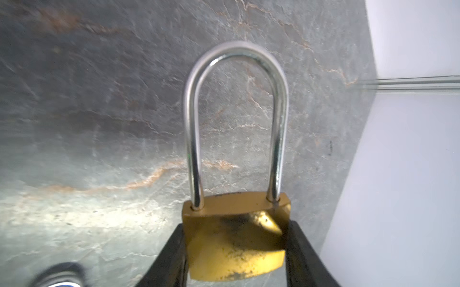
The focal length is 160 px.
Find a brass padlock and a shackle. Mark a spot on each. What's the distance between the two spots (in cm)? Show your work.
Brass padlock: pixel (235, 230), depth ≈ 8.3 cm
Shackle: pixel (272, 68), depth ≈ 6.7 cm
Offset in the image plane ≈ 7.3 cm
Depth offset = 8.3 - 6.7 = 1.6 cm
Straight-line distance = √(offset in the image plane² + depth offset²) = √(7.3² + 1.6²) = 7.5 cm
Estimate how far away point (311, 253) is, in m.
0.069
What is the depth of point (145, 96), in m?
0.129
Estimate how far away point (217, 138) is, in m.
0.180
